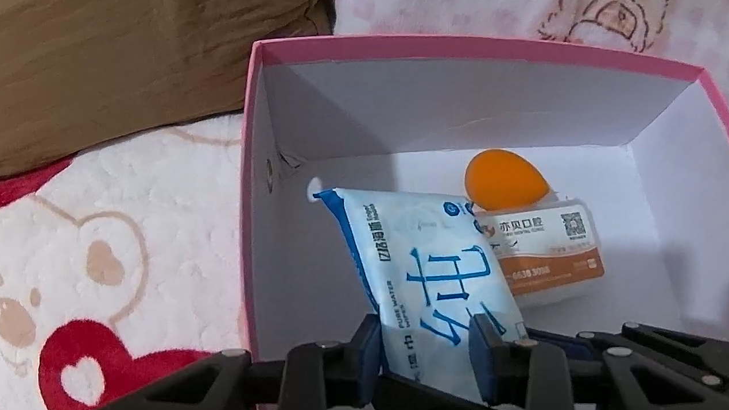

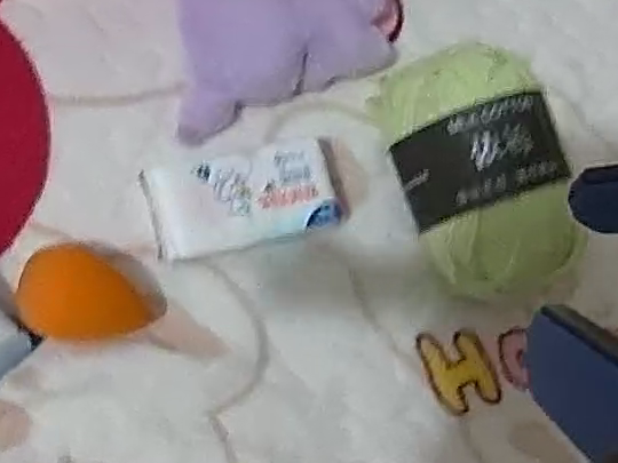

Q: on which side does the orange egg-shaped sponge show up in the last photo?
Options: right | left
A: left
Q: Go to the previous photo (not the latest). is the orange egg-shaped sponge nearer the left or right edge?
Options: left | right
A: right
